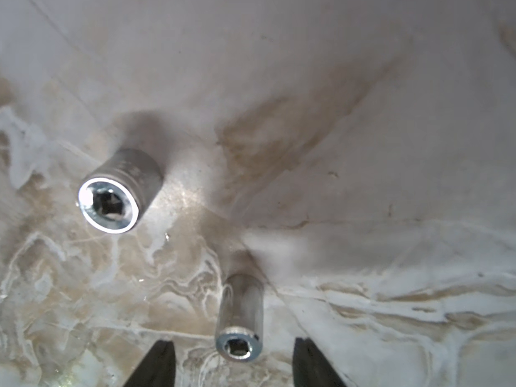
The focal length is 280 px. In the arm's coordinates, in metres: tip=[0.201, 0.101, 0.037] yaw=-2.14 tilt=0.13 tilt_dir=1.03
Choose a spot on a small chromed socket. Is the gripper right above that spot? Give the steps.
Small chromed socket: pixel (239, 318)
Spot straight below the gripper: (239, 341)
Error right in the image ≈ -0.001 m
Error up in the image ≈ 0.005 m
Image right, in the arm's axes = (cos(yaw), sin(yaw)) = (cos(-2.14), sin(-2.14)) = (-0.539, -0.842)
Image up, in the arm's axes = (-sin(yaw), cos(yaw)) = (0.842, -0.539)
Move = error right × image right + error up × image up = -0.001 × (-0.539, -0.842) + 0.005 × (0.842, -0.539) = (0.005, -0.002) m
Target = tip + move = (0.201, 0.101) + (0.005, -0.002) = (0.206, 0.099) m
Length of the move = √(0.005² + (-0.002)²) = 0.005 m
Lined up (within 0.02 m)? 0.005 < 0.02, so yes
